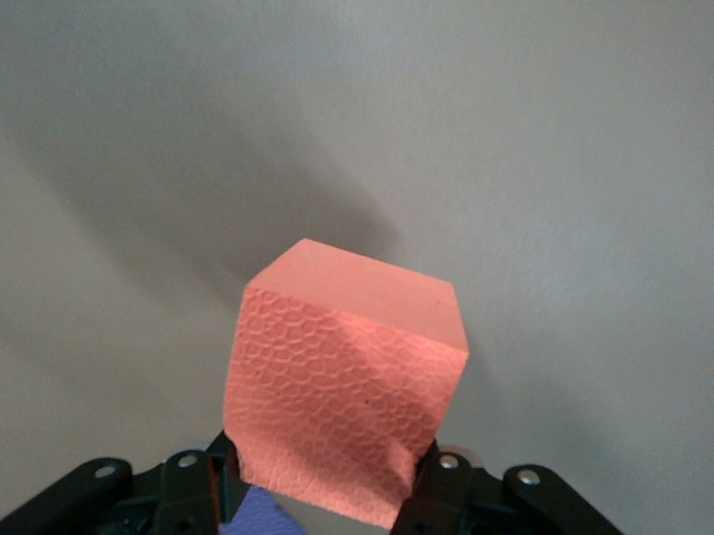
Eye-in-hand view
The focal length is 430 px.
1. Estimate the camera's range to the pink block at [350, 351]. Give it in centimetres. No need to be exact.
About 11 cm.
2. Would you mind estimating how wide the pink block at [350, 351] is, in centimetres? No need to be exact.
About 6 cm.
